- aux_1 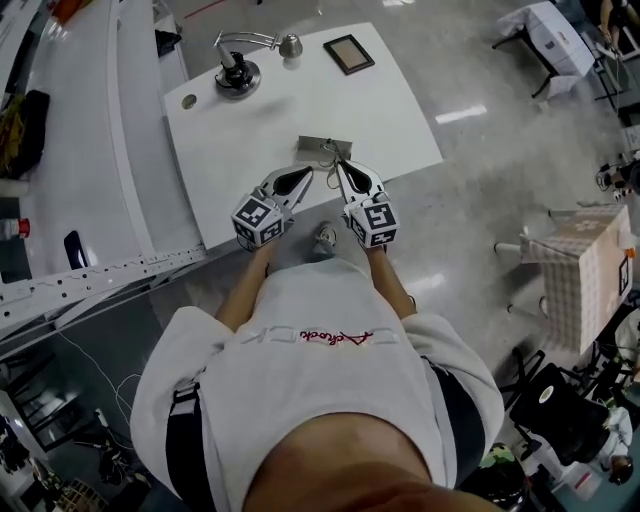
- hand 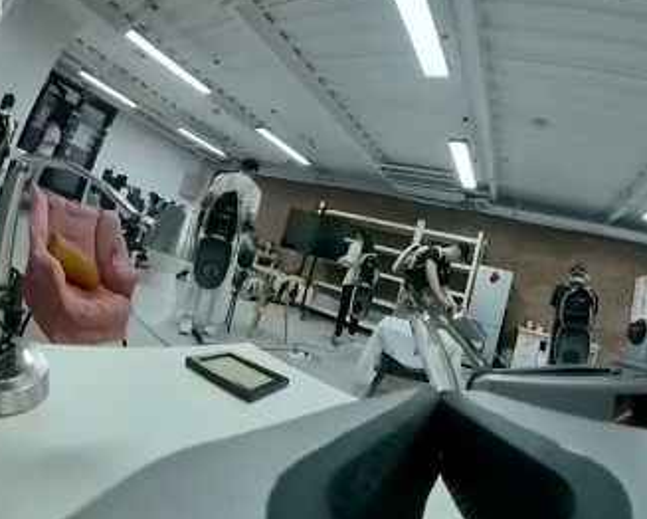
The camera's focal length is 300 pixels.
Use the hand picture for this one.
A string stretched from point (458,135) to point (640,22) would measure 7.8 ft.
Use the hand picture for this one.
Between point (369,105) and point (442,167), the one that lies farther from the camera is point (442,167).
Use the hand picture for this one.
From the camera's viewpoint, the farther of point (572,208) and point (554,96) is point (572,208).
